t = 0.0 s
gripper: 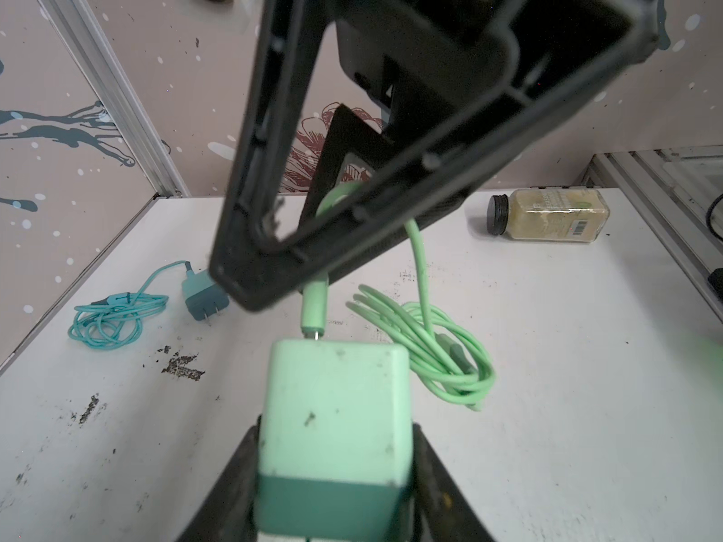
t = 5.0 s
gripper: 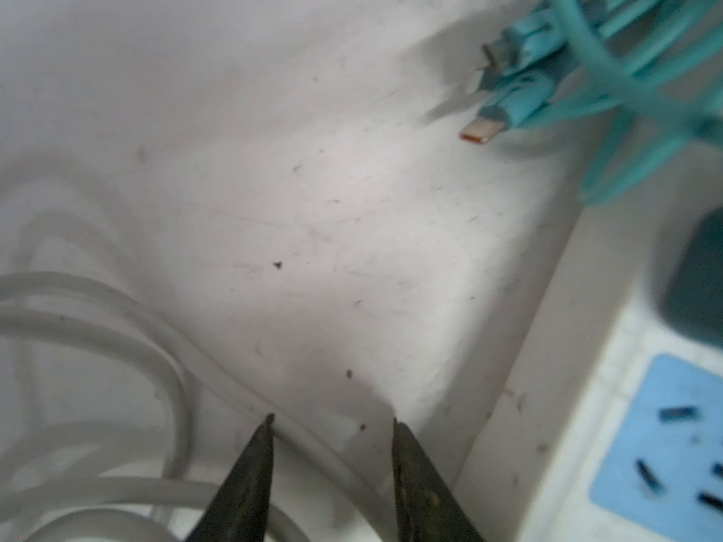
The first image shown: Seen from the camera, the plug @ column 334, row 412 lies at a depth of 8.0 cm.
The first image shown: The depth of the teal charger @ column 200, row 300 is 32.1 cm.
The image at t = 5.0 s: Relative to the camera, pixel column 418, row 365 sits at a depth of 9.8 cm.
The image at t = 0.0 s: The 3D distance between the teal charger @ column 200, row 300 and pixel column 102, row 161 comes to 34.2 cm.
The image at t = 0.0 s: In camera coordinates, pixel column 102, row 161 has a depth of 45.5 cm.
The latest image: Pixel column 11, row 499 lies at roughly 9.5 cm from the camera.
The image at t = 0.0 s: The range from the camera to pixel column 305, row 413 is 7.9 cm.
